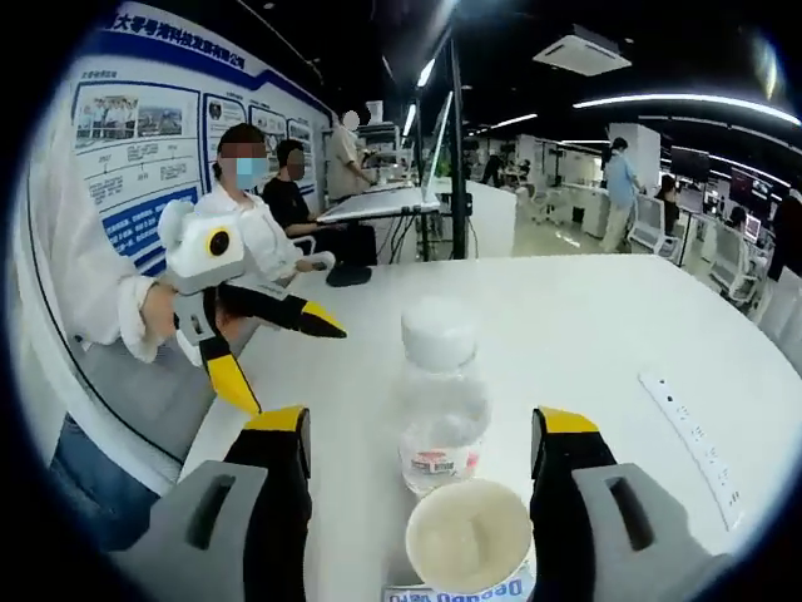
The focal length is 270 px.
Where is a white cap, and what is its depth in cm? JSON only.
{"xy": [439, 331], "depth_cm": 9.9}
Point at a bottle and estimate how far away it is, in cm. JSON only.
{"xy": [441, 388], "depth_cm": 10.9}
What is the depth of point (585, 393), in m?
0.250
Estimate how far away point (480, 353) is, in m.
0.337
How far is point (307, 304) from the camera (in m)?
0.228
